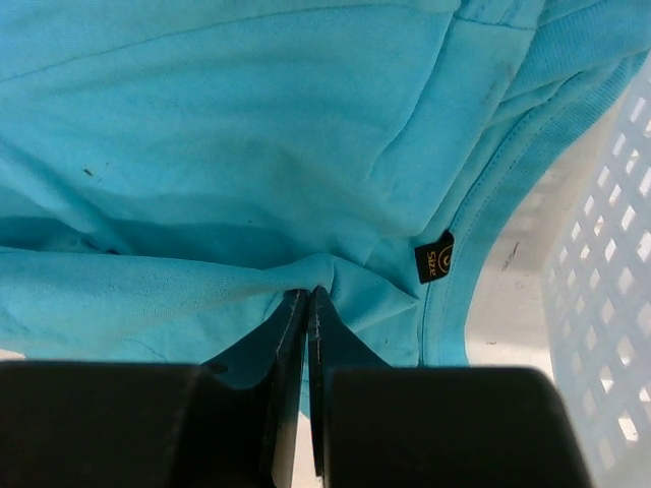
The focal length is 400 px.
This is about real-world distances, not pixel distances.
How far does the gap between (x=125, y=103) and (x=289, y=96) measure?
5.3 centimetres

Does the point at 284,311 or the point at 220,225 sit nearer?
the point at 284,311

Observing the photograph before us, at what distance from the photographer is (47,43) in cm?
11.6

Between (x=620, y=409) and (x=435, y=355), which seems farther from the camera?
(x=435, y=355)

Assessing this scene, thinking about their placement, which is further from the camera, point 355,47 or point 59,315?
point 59,315

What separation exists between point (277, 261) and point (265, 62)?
0.08m

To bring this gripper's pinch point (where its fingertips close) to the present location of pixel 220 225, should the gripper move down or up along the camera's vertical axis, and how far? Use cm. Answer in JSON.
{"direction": "up", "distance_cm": 2.7}

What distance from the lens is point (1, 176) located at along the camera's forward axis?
143 millimetres

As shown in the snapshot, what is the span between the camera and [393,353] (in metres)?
0.19

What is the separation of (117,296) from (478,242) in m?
0.14

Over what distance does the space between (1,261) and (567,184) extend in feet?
0.72

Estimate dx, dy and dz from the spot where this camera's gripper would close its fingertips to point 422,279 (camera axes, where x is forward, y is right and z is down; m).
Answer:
(0.011, 0.045, -0.005)

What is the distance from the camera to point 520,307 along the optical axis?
18.8 centimetres

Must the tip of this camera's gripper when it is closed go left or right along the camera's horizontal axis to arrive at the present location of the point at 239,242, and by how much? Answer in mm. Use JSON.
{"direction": "left", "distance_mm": 29}

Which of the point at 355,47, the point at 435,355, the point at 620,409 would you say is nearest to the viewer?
the point at 620,409

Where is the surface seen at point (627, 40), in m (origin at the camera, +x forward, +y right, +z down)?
(0.110, 0.084, -0.059)

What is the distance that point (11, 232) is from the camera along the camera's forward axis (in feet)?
0.53

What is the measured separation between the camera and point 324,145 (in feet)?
0.42

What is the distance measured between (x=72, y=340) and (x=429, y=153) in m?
0.16

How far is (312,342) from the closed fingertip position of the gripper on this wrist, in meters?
0.06

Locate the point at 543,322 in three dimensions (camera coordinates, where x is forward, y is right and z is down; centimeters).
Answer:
(19.4, 10.7, 3.6)

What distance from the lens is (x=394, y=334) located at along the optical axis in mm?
188

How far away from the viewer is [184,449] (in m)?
0.03

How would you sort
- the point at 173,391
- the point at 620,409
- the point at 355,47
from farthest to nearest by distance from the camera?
the point at 355,47 > the point at 620,409 > the point at 173,391

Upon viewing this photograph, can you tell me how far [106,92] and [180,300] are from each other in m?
0.07

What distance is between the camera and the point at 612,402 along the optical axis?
9.6cm

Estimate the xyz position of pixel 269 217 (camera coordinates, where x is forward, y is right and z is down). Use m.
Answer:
(0.155, -0.022, -0.013)
